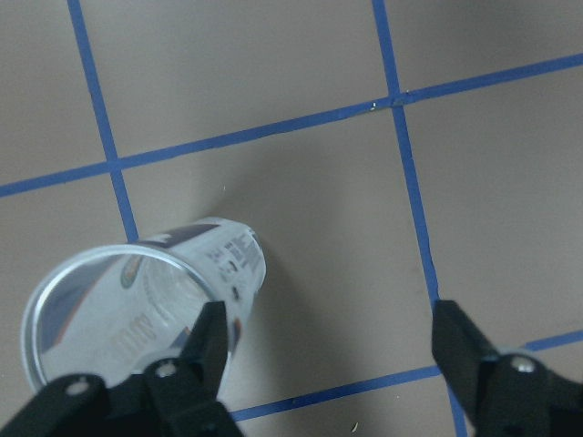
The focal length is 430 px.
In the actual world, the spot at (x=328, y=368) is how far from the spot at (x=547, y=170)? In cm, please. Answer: About 25.3 centimetres.
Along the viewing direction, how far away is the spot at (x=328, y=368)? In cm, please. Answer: About 36.9 centimetres.
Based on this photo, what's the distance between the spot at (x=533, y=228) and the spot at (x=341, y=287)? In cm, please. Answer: About 17.2 centimetres.
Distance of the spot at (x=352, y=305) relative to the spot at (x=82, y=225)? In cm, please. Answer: About 23.7 centimetres.
